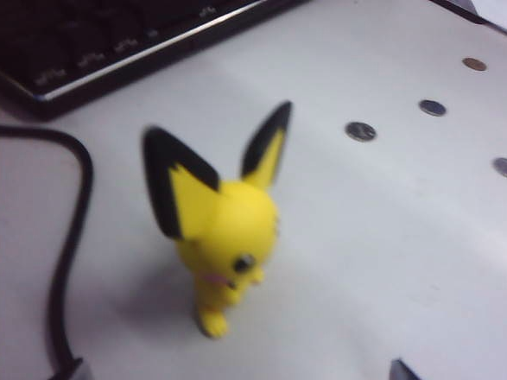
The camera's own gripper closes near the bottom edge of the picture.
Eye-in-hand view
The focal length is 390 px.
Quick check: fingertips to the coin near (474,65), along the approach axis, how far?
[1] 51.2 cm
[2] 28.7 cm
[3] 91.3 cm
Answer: [2]
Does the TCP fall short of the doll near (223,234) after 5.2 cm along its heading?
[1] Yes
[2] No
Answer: [2]
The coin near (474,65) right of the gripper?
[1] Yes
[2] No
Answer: [1]
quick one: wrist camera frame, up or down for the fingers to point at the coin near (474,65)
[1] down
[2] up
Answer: [2]
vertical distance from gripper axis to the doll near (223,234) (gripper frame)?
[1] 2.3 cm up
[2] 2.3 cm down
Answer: [1]
